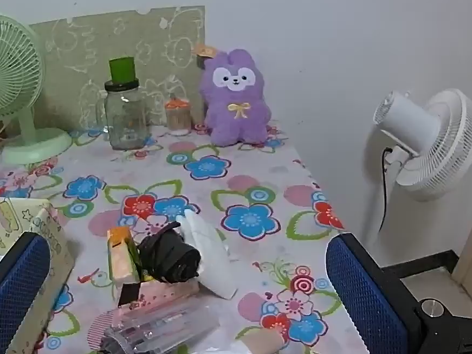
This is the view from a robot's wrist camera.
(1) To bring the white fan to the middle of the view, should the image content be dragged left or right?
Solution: left
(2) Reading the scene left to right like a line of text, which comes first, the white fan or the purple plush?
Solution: the purple plush
